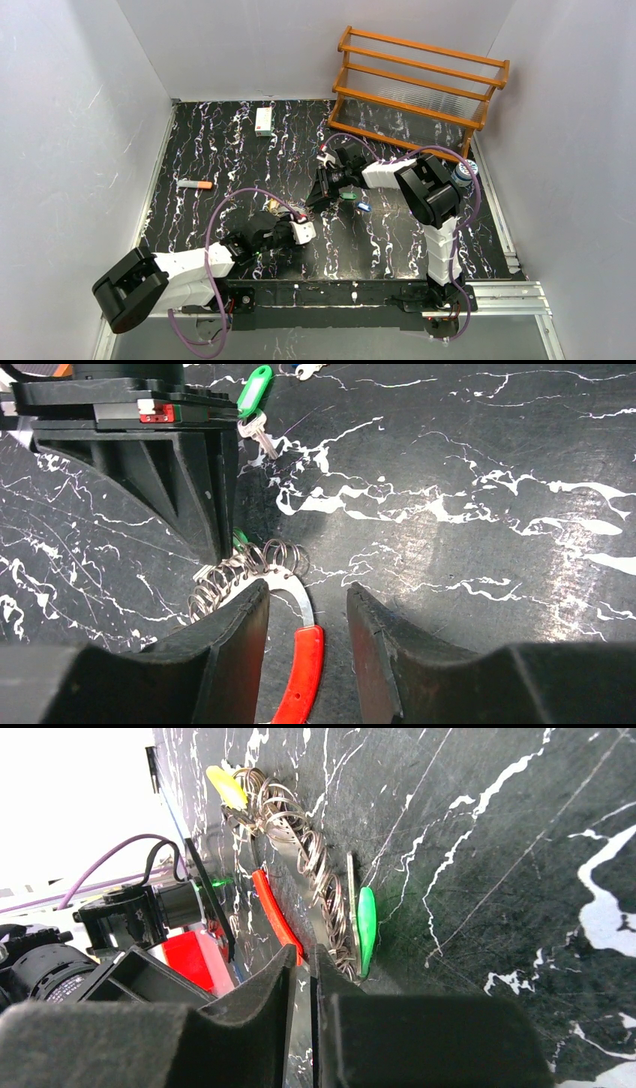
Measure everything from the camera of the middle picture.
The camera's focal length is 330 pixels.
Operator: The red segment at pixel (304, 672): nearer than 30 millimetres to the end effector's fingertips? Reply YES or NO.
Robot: NO
